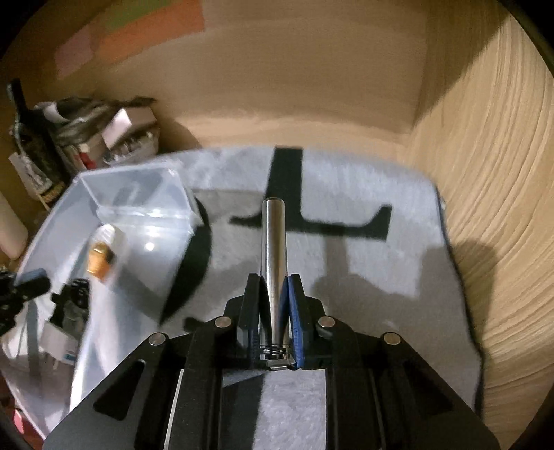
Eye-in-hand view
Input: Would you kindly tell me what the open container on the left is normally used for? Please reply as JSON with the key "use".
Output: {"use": "holding and storing items"}
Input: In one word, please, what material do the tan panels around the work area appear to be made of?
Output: Wood
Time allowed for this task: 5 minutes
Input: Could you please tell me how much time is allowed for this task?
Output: 5 minutes
Input: Find the depth of the silver metal cylinder located at (274, 249). Roughly is fine. Reply in plain English.
Output: It's roughly 123 millimeters from the lens.
Input: Which one's further back, the bin located at (139, 194) or point (110, 356)? Reply in plain English.
Output: The bin located at (139, 194).
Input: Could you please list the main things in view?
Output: Gripper fingers, shiny slim object, bin with items, wooden panels
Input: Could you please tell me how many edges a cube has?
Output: A cube has twelve edges.
